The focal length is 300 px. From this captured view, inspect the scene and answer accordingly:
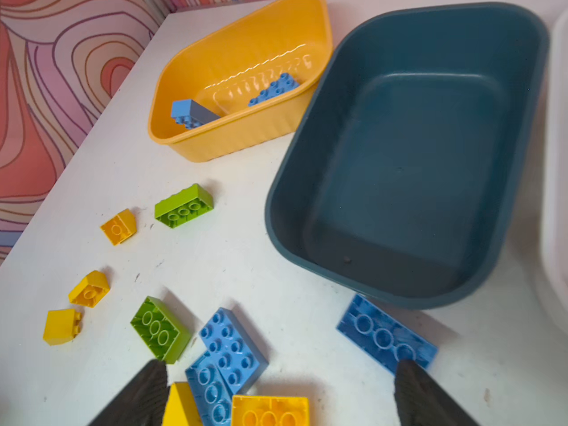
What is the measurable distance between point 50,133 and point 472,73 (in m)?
0.71

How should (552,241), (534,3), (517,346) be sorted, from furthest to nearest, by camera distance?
(534,3), (517,346), (552,241)

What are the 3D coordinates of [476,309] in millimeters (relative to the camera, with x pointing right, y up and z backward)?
(139, -65, -223)

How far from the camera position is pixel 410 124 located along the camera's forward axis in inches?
11.83

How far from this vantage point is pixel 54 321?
1.185 ft

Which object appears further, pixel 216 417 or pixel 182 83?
pixel 182 83

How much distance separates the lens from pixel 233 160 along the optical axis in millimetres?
385

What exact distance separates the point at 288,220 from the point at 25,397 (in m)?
0.39

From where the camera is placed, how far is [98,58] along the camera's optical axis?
0.61 metres

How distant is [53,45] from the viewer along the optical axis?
548mm

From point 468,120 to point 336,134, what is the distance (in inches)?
4.78

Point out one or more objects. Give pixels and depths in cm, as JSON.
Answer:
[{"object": "blue lego", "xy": [386, 339], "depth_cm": 22.4}]

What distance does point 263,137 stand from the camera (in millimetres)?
359

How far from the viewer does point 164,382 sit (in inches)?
3.57

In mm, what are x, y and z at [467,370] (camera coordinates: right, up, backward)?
(126, -101, -212)

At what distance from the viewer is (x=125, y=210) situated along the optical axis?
1.331 ft

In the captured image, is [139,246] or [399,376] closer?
[399,376]

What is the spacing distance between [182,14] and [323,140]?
1.732 ft
